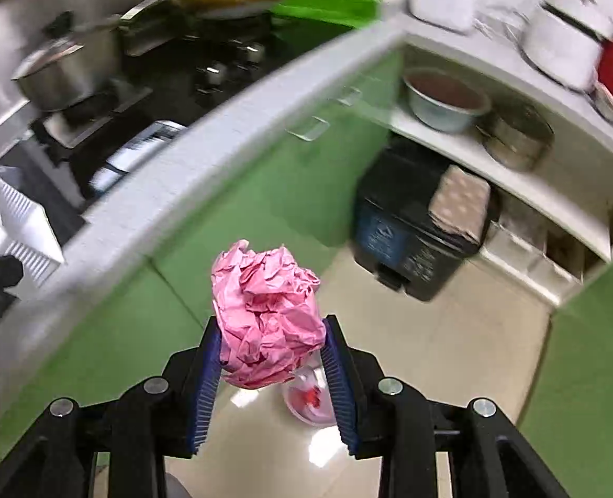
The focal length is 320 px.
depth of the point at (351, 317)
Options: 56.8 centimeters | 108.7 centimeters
108.7 centimeters
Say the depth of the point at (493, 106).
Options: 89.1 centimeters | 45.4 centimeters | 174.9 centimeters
89.1 centimeters
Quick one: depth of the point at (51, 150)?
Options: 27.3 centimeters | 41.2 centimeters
41.2 centimeters
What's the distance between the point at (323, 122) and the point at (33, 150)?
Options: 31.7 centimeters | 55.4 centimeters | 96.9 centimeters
55.4 centimeters
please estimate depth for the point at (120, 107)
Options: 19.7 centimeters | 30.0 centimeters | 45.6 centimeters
45.6 centimeters
